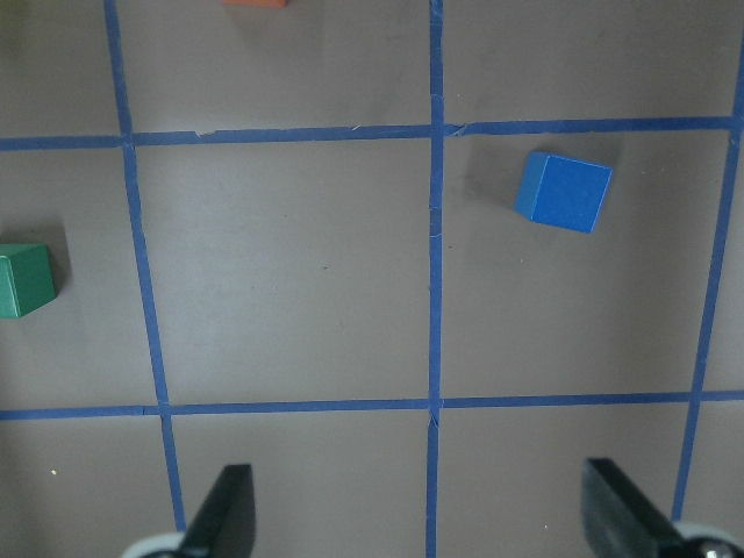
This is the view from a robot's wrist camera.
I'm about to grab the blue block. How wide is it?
6.4 centimetres.
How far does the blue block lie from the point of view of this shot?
39.0 centimetres.
